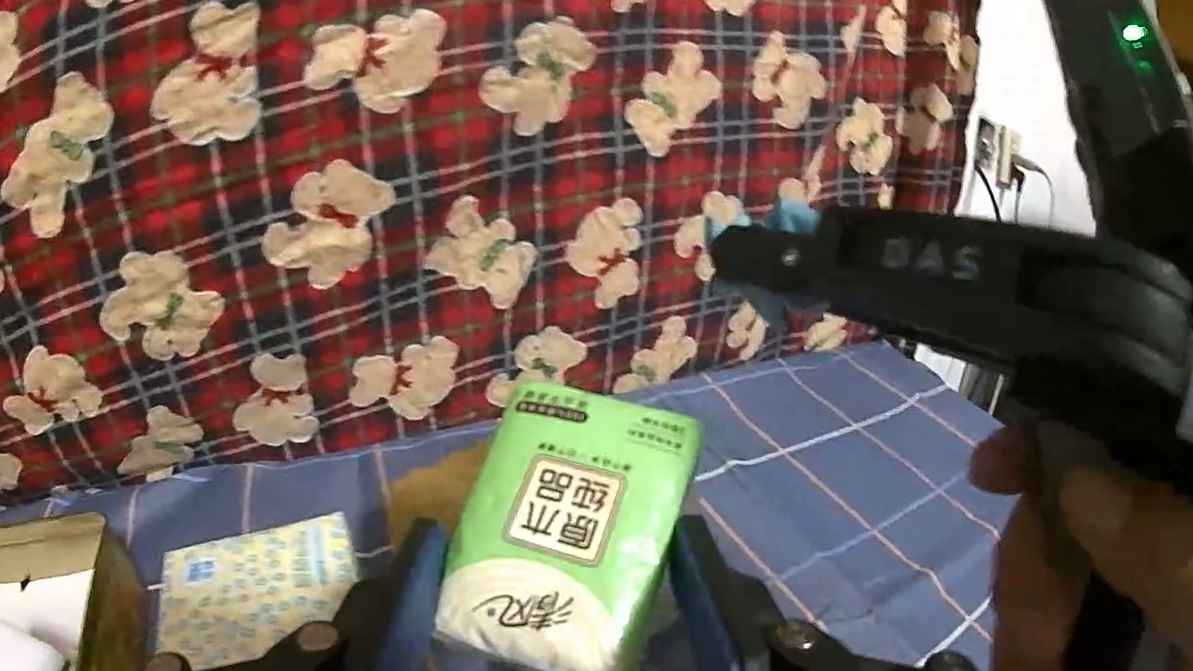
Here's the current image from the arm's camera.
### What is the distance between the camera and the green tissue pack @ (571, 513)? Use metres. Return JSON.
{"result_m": 0.115}

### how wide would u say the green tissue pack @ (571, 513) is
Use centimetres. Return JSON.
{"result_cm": 4.6}

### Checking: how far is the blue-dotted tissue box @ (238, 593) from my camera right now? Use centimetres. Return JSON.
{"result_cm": 17.8}

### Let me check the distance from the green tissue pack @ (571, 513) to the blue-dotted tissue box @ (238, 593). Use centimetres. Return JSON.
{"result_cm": 15.3}

